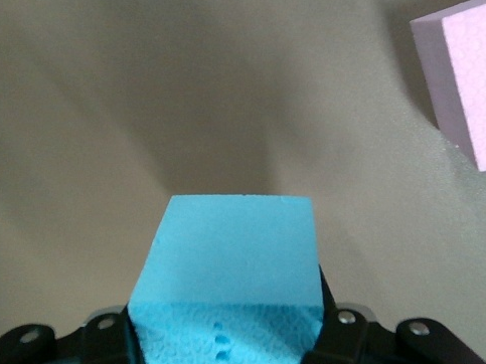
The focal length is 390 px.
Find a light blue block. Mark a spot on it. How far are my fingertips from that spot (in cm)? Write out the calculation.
Where the fingertips would meet: at (237, 281), depth ≈ 16.4 cm
Light blue block: at (225, 304), depth ≈ 11.0 cm
Forward = object depth − fingertip depth = 11.0 − 16.4 = -5.4 cm
Right of the fingertips ≈ 0.0 cm
Down from the fingertips ≈ -1.3 cm
Distance = √(forward² + right² + down²) = √((-5.4)² + 0.0² + (-1.3)²) = 5.6 cm
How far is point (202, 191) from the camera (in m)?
0.242
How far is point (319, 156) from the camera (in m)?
0.221
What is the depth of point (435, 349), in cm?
9.7
